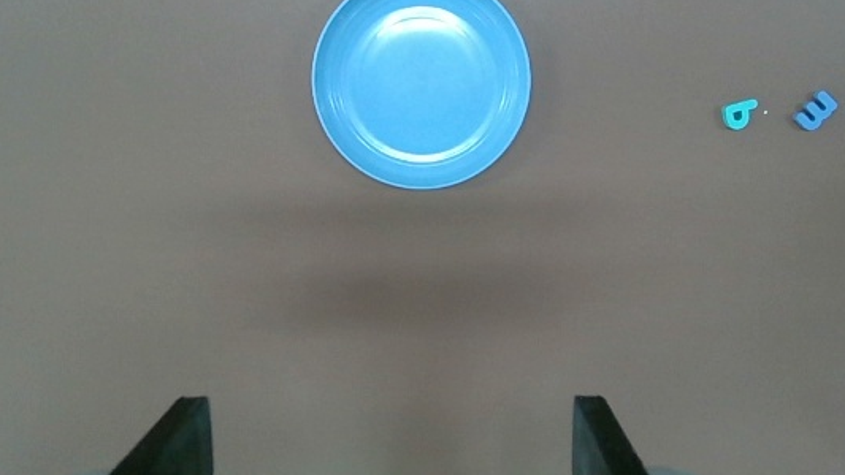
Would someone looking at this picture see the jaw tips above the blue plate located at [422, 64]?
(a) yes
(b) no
(b)
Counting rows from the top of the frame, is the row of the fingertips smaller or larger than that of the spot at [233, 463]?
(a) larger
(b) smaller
(b)
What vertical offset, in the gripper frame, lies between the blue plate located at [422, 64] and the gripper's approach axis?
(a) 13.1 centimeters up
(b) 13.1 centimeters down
(a)
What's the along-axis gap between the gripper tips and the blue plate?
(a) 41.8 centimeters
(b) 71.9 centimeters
(a)
